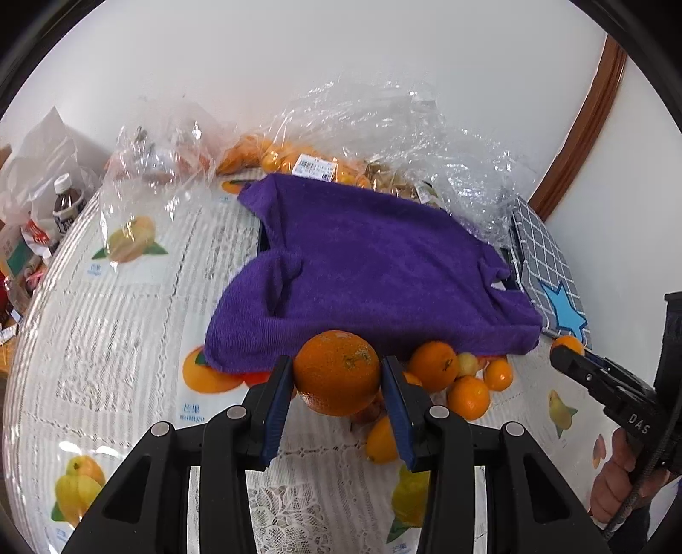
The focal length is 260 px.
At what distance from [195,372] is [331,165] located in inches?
12.55

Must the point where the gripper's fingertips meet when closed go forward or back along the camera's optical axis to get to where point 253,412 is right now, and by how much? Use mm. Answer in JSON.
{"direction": "back", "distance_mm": 53}

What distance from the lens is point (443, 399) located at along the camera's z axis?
0.204m

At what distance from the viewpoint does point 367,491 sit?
14.1 cm

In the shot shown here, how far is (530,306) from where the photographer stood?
0.280 m

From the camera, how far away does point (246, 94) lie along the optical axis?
1.048 ft

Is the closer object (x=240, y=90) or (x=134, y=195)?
(x=134, y=195)

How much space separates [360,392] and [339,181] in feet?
1.030

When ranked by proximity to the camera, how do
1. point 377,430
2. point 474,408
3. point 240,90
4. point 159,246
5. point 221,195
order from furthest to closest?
point 240,90, point 221,195, point 159,246, point 474,408, point 377,430

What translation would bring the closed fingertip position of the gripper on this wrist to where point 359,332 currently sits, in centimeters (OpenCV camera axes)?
(1.6, -0.9, 5.0)

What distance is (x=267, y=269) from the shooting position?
0.190 meters

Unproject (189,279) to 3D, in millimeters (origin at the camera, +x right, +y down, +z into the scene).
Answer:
(-128, -14, 202)

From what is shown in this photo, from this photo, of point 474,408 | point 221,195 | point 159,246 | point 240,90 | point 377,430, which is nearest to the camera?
point 377,430

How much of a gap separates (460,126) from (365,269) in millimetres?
418

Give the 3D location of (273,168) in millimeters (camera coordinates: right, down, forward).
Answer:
(-93, -184, 342)

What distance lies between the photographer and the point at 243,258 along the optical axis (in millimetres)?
236

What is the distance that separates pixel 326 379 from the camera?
0.104m

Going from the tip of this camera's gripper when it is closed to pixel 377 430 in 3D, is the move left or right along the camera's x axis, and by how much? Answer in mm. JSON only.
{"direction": "right", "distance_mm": 27}

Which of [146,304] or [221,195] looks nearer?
[146,304]

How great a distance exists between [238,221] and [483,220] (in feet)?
1.215

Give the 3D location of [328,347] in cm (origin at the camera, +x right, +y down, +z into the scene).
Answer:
(-0.4, 2.3, 11.2)

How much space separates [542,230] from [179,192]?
667 millimetres

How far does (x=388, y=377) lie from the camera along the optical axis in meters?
0.101

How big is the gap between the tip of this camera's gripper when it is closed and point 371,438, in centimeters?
6.6

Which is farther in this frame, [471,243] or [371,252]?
[471,243]

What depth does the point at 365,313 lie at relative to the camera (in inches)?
9.16
